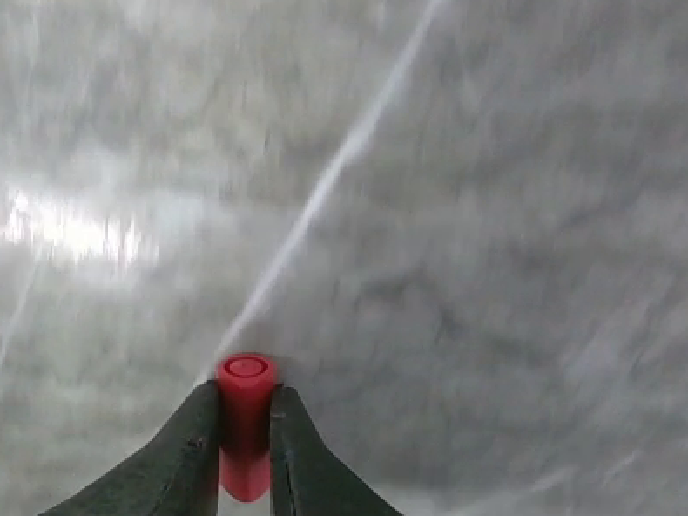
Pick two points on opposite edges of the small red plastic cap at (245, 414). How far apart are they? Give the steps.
Physical span ~ 3.3 cm
Edge pixels: (245, 354), (245, 501)
Span in pixels = 501 - 354 = 147 px
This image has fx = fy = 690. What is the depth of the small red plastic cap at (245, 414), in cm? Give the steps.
Distance from the camera = focal length * physical span / span in pixels = 690 * 3.3 / 147 = 15.5 cm
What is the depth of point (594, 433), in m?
0.153
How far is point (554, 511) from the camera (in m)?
0.162
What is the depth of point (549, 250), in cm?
13.6
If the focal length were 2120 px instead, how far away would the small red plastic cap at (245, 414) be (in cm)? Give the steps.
Distance from the camera = focal length * physical span / span in pixels = 2120 * 3.3 / 147 = 47.6 cm
